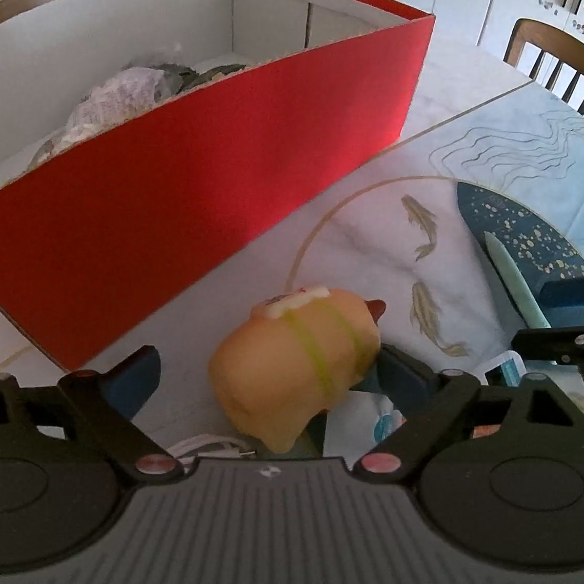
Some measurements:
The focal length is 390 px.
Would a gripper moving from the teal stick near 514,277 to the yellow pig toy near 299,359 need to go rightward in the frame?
no
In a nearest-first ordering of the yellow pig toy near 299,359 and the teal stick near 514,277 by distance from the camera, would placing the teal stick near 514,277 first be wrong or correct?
wrong
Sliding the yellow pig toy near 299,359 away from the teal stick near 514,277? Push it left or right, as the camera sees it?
left
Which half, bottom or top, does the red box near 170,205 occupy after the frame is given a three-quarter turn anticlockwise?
top
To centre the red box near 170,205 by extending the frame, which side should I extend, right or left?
left
